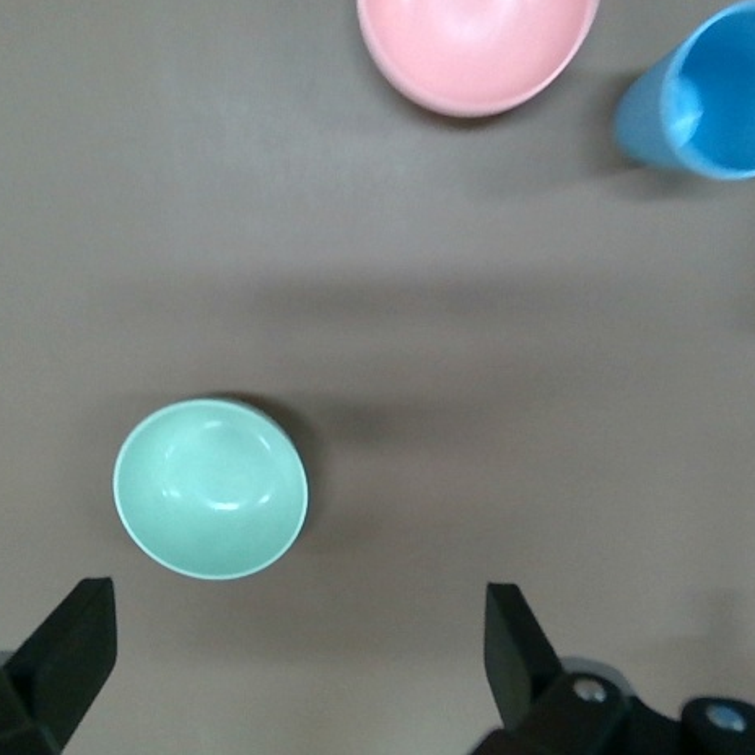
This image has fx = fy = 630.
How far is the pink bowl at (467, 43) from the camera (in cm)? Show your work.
True size ≈ 11.9 cm
Opposite edges: (368, 45), (578, 45)
Size in pixels = 578 − 368 = 210 px
Depth = focal length × true size ÷ size in pixels = 630 × 11.9 ÷ 210 = 35.7 cm
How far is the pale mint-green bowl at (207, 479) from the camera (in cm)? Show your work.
True size ≈ 13.4 cm
Opposite edges: (114, 488), (306, 488)
Size in pixels = 306 − 114 = 192 px
Depth = focal length × true size ÷ size in pixels = 630 × 13.4 ÷ 192 = 44.0 cm
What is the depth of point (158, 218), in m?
0.44
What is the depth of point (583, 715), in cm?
9.8
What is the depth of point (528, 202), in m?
0.43
